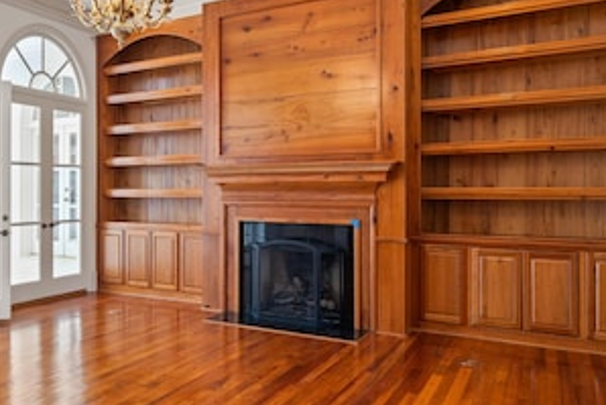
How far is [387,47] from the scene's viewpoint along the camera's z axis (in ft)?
17.0

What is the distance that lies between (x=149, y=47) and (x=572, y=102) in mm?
4381

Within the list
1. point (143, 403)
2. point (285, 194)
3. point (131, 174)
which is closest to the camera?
point (143, 403)

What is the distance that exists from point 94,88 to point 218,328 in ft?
11.2

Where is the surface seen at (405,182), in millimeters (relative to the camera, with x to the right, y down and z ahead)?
(815, -187, 5184)

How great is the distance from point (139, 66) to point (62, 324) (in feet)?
10.1

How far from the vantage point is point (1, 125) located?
5099 mm

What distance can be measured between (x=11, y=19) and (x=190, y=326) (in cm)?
370

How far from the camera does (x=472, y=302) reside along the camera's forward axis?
5.33 meters

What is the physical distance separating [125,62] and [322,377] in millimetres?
4569

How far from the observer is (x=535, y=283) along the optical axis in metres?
5.16

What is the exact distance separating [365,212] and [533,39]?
2.04 m

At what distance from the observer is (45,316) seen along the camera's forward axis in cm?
531

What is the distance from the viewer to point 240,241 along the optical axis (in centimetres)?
577

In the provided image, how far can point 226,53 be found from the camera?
5.78 metres

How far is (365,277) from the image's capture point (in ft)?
17.6

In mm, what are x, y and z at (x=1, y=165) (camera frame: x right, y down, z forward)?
(-2951, -349, 5121)

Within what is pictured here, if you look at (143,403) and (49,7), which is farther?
(49,7)

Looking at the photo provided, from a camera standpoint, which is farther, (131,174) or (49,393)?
(131,174)

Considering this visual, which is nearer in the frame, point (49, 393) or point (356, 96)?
point (49, 393)

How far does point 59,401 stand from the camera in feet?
10.7

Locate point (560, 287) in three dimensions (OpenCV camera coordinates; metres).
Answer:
(1.93, 0.65, 5.11)

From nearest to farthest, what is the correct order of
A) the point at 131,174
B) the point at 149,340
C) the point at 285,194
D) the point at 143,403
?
the point at 143,403 < the point at 149,340 < the point at 285,194 < the point at 131,174
